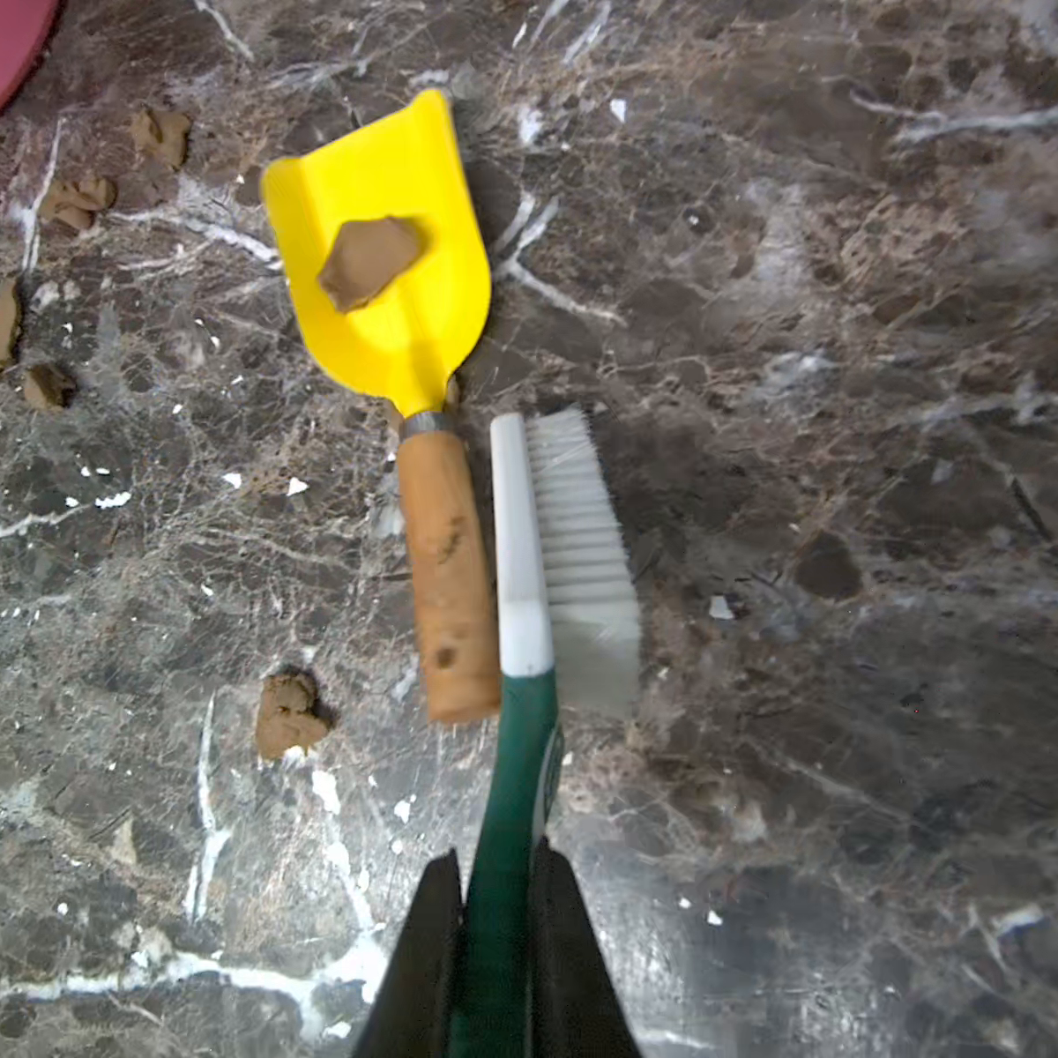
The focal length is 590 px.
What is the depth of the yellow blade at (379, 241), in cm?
19.8
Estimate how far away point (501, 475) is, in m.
0.147
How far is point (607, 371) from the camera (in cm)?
19.0
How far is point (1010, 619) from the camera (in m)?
0.152
